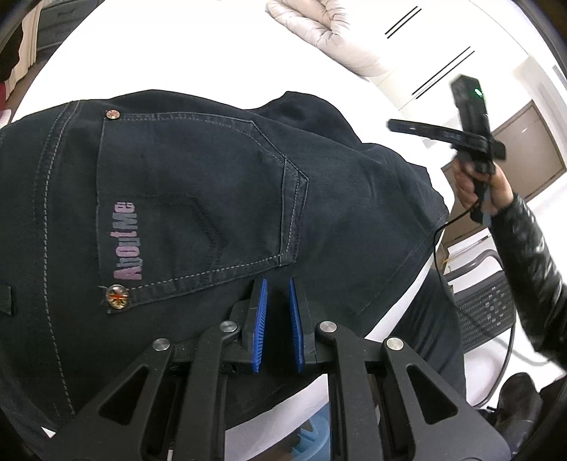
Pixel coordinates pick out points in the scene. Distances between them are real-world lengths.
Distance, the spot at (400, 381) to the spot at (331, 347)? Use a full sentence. The straight-line distance between the spot at (400, 381) and the spot at (331, 347) is 0.032 meters.
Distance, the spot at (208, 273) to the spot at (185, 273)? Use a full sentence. The straight-line distance between the spot at (208, 273) and the spot at (185, 273) is 0.014 meters.
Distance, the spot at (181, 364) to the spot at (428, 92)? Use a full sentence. The straight-line distance between the spot at (181, 364) and the spot at (428, 92) is 2.879 meters.
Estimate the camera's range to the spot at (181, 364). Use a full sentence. Relative to the camera, the spot at (181, 364) sits at a depth of 0.064 meters.
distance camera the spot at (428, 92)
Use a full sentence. The picture puts the spot at (428, 92) at a depth of 1.688 meters.
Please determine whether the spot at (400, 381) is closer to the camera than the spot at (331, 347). Yes
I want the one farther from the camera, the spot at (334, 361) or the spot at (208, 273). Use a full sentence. Ranking the spot at (334, 361) and the spot at (208, 273) by depth, the farther comes out as the spot at (208, 273).
